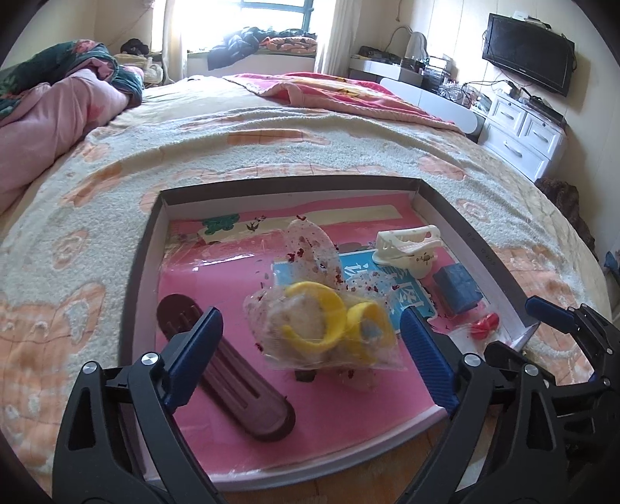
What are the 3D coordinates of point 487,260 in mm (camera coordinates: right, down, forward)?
(180, 10, 195)

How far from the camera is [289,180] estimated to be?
22.9 cm

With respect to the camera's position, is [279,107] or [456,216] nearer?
[456,216]

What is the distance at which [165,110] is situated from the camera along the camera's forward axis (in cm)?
54.1

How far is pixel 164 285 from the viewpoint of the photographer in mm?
161

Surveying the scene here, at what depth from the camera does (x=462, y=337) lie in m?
0.149

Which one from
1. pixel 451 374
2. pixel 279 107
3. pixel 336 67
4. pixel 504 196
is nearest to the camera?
pixel 451 374

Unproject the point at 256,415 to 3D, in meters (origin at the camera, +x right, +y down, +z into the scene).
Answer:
(-0.027, 0.081, 0.097)

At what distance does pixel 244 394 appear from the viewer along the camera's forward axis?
109 millimetres

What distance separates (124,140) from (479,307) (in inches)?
26.31

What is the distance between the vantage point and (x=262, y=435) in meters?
0.088

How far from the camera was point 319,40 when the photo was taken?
1873 millimetres

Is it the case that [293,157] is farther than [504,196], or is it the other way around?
[504,196]

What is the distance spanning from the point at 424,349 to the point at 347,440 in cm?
7.7

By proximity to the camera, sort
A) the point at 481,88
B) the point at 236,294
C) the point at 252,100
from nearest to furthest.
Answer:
the point at 236,294, the point at 252,100, the point at 481,88

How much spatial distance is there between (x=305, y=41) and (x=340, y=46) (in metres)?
0.393

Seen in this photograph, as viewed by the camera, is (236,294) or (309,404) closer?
(309,404)

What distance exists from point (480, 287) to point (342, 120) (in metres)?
0.430

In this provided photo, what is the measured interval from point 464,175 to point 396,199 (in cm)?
23.3

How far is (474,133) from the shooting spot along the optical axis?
3.906 ft

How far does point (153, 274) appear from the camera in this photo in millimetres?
153

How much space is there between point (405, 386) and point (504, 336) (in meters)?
0.124

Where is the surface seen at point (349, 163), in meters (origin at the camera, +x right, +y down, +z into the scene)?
(0.062, -0.141, 0.361)
